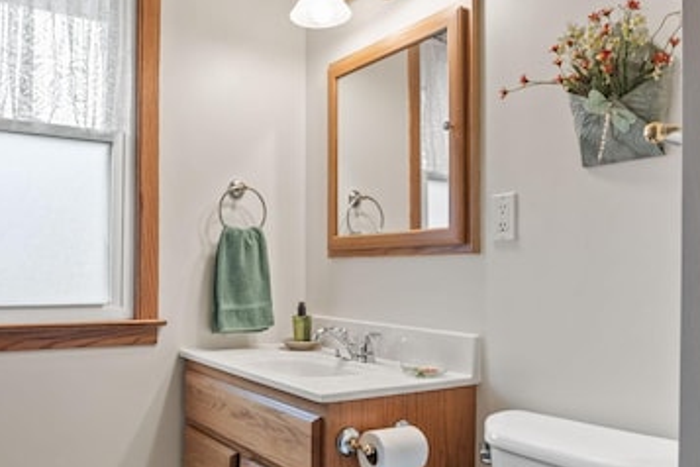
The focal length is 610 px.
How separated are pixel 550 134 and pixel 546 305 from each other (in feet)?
1.34

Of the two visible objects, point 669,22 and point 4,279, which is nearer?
point 669,22

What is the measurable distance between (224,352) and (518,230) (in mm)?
1053

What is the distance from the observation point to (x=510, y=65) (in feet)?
5.51

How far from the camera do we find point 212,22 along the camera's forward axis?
86.0 inches

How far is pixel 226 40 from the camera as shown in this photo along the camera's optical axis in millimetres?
2214

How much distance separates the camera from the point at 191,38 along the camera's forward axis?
6.98 ft

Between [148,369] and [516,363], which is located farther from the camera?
[148,369]

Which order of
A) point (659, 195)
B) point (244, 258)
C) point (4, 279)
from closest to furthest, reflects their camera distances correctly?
point (659, 195) → point (4, 279) → point (244, 258)

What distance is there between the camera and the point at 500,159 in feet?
5.54

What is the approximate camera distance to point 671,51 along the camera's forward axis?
1342 millimetres

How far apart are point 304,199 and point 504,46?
953 millimetres

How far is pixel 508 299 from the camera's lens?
5.33 feet

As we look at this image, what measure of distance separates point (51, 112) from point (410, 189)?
3.74 feet

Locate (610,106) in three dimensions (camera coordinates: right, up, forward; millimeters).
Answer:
(524, 255, 1376)

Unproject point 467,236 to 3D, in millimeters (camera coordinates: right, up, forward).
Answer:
(308, -13, 1724)

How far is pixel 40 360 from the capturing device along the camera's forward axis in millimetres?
1739

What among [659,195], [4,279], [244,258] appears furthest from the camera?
[244,258]

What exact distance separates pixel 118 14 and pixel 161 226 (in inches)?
28.0

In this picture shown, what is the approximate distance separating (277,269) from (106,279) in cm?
64

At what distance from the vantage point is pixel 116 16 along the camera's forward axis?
1.98 metres

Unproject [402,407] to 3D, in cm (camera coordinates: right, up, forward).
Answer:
(12, -43, 151)

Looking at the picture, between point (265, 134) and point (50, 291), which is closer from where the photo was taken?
point (50, 291)
